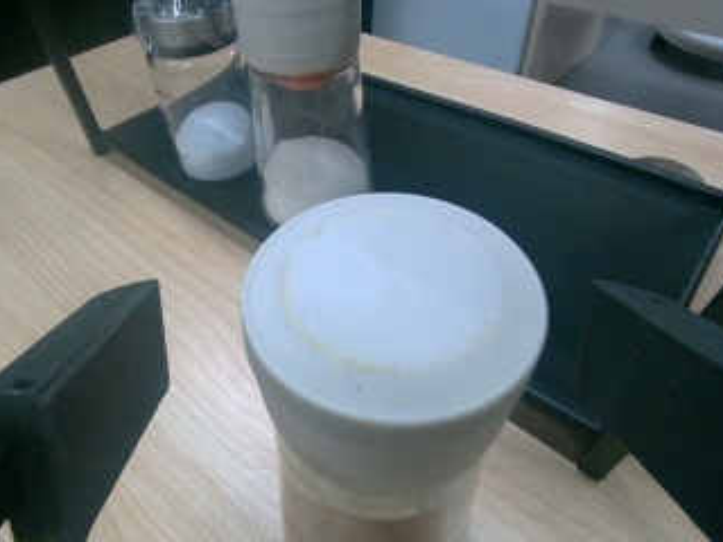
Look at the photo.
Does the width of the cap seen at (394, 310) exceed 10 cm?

No.

